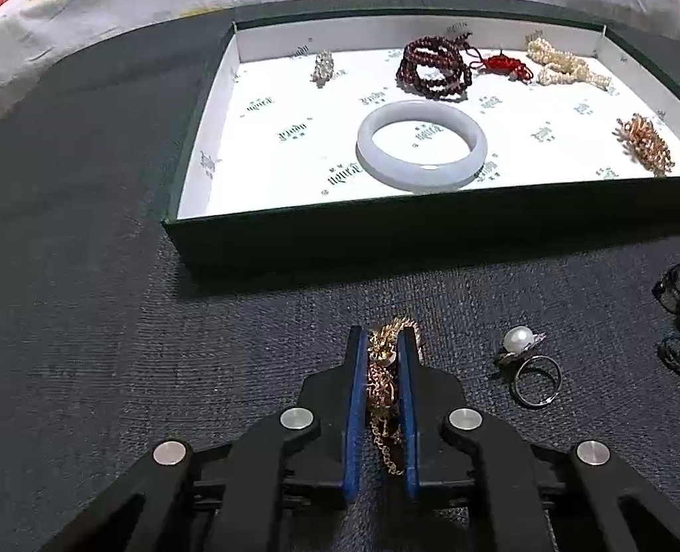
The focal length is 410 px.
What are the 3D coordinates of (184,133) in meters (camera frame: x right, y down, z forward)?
(-0.099, -0.087, 0.232)

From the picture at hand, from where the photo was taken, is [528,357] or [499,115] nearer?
[528,357]

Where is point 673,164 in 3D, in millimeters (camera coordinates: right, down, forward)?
(212, -67, 190)

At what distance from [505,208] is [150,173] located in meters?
0.187

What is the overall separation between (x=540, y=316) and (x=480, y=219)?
0.046 m

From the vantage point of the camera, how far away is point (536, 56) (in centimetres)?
26.7

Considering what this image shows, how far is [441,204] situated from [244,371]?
9.3cm

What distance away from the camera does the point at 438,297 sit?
0.512 ft

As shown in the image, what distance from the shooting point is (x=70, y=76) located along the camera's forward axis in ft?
1.135

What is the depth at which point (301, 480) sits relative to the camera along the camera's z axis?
65 millimetres

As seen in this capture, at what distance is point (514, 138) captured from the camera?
210 mm

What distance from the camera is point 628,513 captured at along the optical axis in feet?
0.152

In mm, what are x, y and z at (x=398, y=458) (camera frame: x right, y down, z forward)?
(17, 59, 122)

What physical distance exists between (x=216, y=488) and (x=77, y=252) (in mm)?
168

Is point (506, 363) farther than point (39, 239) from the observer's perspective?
No

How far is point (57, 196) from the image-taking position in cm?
20.6

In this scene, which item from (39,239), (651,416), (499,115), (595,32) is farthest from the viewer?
(595,32)

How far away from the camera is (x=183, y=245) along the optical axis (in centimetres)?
14.7

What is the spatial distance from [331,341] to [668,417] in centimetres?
13.7

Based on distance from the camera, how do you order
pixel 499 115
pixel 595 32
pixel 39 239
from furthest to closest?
pixel 595 32 > pixel 499 115 > pixel 39 239

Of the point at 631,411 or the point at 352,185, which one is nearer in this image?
the point at 631,411

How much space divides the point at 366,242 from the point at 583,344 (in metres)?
0.095

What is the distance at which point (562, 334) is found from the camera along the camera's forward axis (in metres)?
0.142
